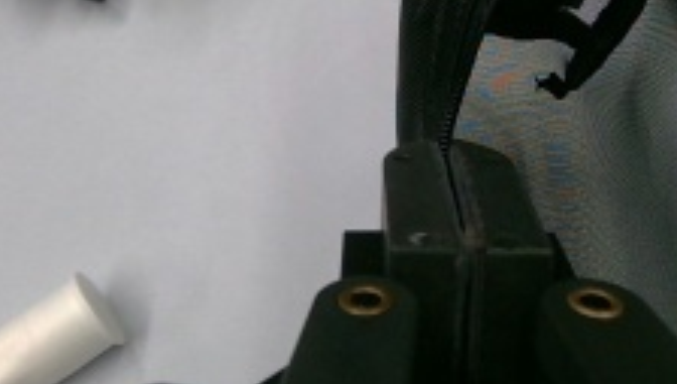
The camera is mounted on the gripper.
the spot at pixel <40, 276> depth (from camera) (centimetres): 24.0
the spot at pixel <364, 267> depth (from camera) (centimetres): 8.9
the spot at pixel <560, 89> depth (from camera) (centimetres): 20.6
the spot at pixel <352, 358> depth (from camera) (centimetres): 6.4
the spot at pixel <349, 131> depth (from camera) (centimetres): 25.6
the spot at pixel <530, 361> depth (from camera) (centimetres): 7.9
